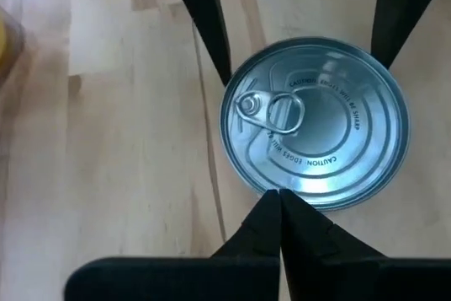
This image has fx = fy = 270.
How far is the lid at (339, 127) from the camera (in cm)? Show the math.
True size: about 8.6 cm
Opposite edges: (224, 95), (406, 147)
Apparent size = sqrt((406 - 224)^2 + (147 - 95)^2) = 189 px
Depth = focal length * true size / apparent size = 270 * 8.6 / 189 = 12.3 cm
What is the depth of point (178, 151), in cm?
15.5
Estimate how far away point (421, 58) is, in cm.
16.5
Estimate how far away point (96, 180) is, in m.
0.152
